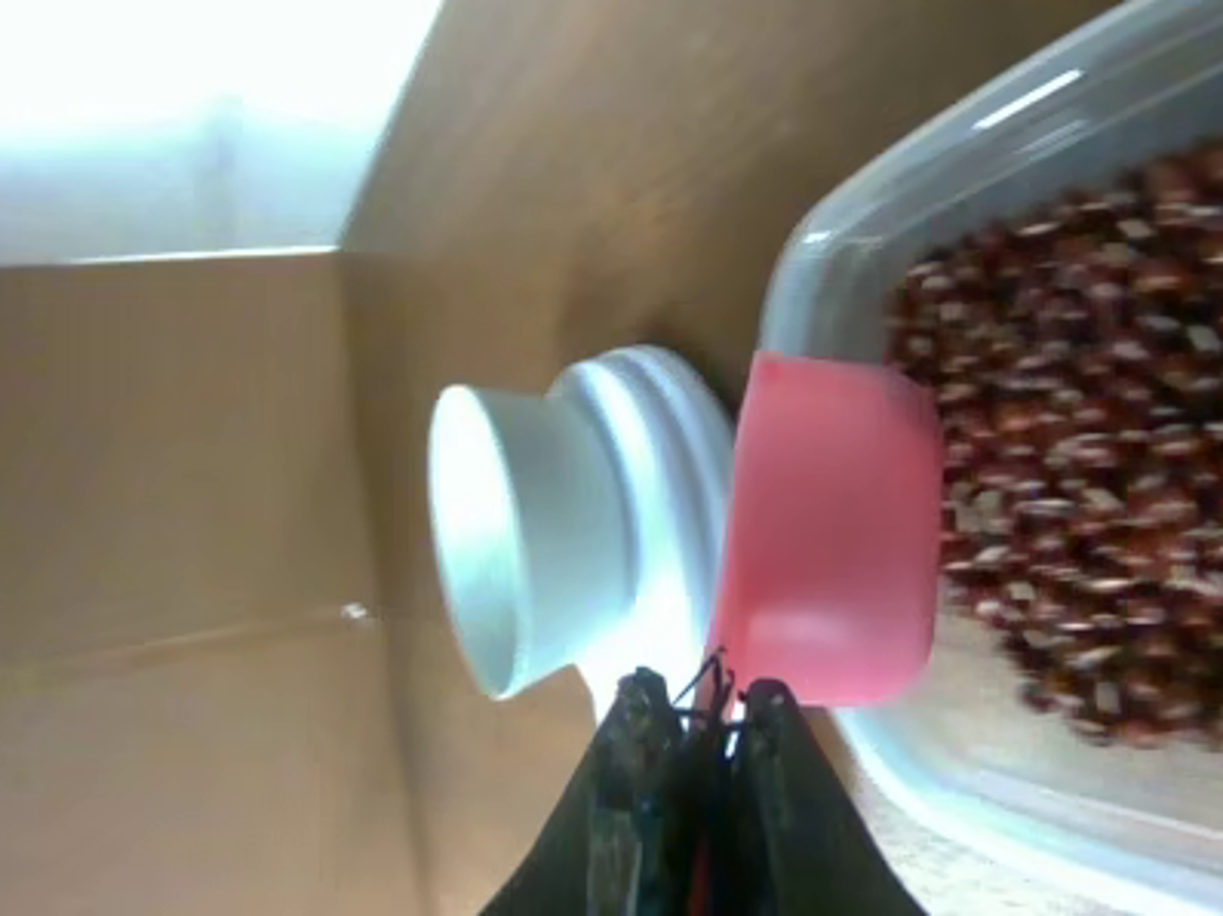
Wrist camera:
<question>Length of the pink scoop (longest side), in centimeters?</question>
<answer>3.9 cm</answer>
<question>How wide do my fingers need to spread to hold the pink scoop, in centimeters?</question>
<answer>2.4 cm</answer>
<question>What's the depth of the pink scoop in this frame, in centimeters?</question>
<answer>10.8 cm</answer>
